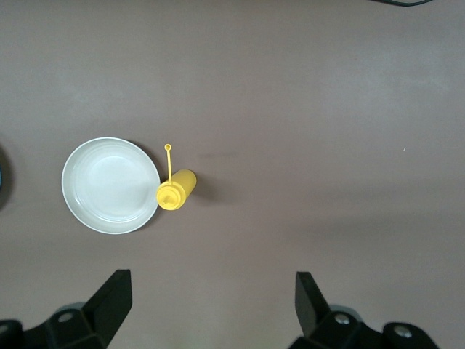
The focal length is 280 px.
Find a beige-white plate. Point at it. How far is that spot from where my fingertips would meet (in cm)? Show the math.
Where the fingertips would meet: pixel (215, 278), depth ~ 16.4 cm
Beige-white plate: pixel (110, 186), depth ~ 57.7 cm
Forward = object depth - fingertip depth = 57.7 - 16.4 = 41.3 cm
Right of the fingertips ~ -24.4 cm
Down from the fingertips ~ -3.7 cm
Distance = sqrt(forward**2 + right**2 + down**2) = sqrt(41.3**2 + (-24.4)**2 + (-3.7)**2) = 48.1 cm
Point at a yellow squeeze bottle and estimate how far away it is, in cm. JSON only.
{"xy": [177, 190], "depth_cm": 43.1}
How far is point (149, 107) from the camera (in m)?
0.556
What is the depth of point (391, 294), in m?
0.622
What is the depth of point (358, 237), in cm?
60.0
